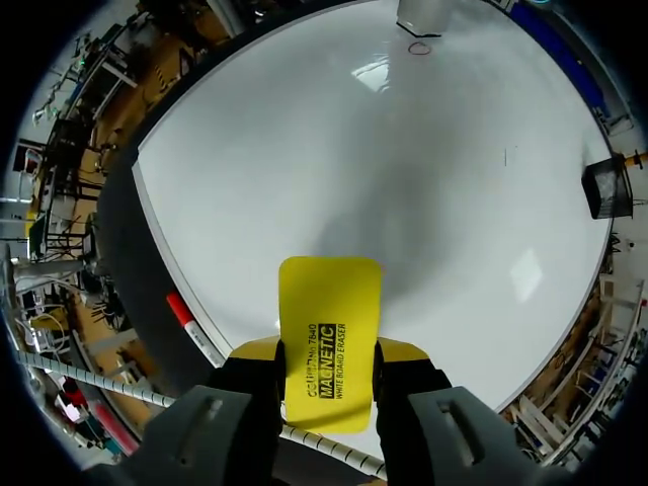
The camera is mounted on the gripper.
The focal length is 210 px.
Q: Estimate depth: point 376,288. No need to be exact. Answer in a sentence.
A: Looking through the camera, point 376,288 is about 9 centimeters away.
Q: depth of point 375,171
No need to be exact. Answer in a sentence.
A: The estimated depth of point 375,171 from the camera is 16 centimeters.
Q: Please verify whether the lens is less than 6 centimeters from the yellow eraser near 330,334.
A: no
Q: distance from camera to point 466,221? No need to be exact. Answer in a sentence.
A: Relative to the camera, point 466,221 sits at a depth of 15 centimeters.
Q: which is nearer, point 326,383 or point 261,76
Answer in a sentence.
A: Comparing how far point 326,383 and point 261,76 are from the camera, the nearer is point 326,383.
